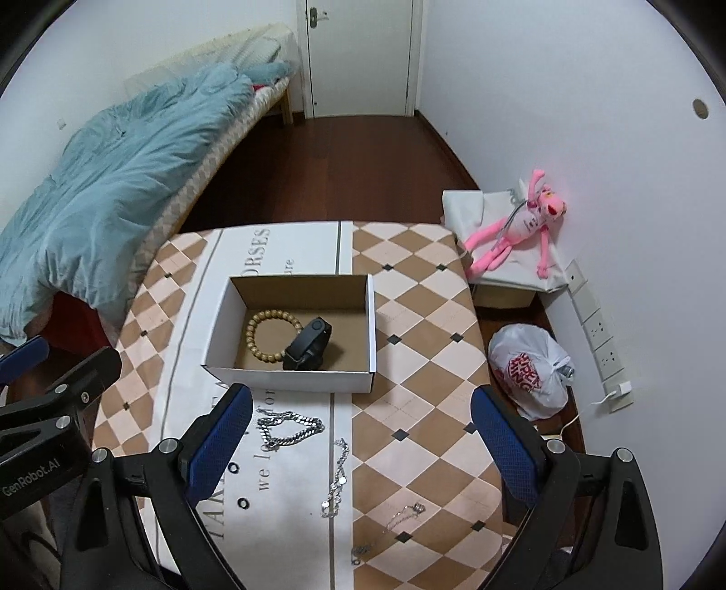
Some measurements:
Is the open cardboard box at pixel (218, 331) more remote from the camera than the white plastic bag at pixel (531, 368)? No.
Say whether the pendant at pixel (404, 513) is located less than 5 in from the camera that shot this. No.
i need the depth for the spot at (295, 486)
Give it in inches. About 10.0 in.
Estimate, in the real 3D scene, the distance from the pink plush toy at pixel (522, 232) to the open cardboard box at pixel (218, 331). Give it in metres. About 0.846 m.
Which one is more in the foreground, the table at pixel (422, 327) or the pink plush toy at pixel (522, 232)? The table.
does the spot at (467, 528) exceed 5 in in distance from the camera Yes.
